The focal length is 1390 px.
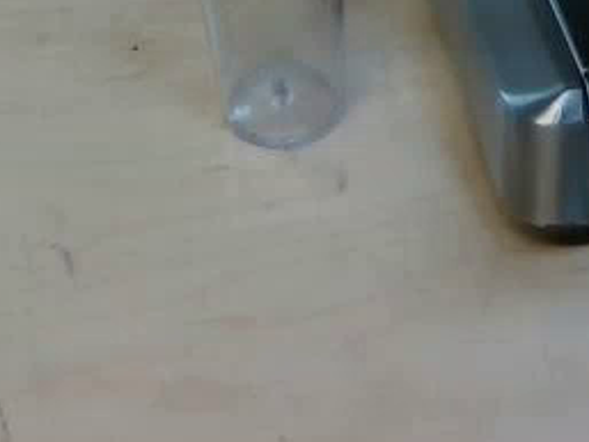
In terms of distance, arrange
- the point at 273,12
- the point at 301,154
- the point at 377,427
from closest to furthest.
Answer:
the point at 377,427 → the point at 273,12 → the point at 301,154

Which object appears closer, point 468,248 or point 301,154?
point 468,248

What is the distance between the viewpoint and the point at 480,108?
1.380 ft

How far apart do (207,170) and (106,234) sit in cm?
4.0

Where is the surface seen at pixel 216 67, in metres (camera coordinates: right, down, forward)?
(-0.025, -0.049, 0.446)

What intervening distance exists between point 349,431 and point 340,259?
6.2 centimetres

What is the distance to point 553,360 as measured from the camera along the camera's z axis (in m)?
0.394

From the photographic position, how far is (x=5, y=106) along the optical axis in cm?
47.7

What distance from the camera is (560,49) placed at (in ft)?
1.313

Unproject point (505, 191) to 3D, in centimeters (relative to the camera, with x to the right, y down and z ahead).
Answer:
(6.3, -0.9, 41.3)

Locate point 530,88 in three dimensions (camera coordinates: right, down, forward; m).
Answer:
(0.068, -0.038, 0.395)

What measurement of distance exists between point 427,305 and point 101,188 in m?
0.114

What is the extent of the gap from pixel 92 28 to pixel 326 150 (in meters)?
0.104

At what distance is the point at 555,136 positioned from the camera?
389 mm

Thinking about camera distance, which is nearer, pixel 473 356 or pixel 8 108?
pixel 473 356

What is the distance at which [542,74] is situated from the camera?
0.397 meters

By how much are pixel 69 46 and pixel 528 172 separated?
7.11 inches

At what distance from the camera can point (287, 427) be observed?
1.262 ft

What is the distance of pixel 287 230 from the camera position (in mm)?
433

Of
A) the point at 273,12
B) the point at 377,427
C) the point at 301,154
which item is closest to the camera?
the point at 377,427

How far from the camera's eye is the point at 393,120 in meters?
0.463

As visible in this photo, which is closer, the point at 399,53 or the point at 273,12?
the point at 273,12
